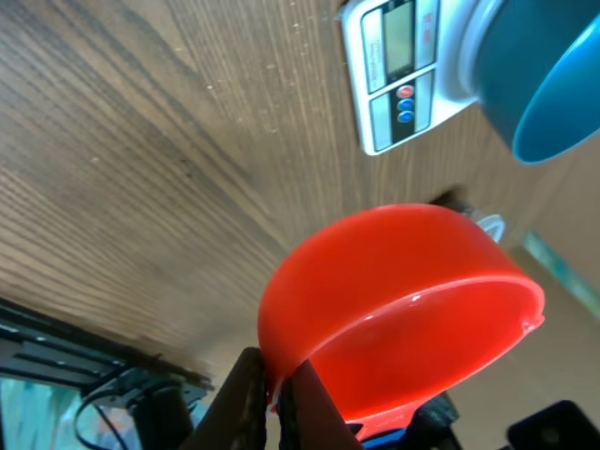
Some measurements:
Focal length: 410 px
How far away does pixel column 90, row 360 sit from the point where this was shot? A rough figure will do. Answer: 377 millimeters
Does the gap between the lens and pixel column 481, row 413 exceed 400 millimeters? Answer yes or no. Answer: yes
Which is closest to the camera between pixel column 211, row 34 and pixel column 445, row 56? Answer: pixel column 211, row 34
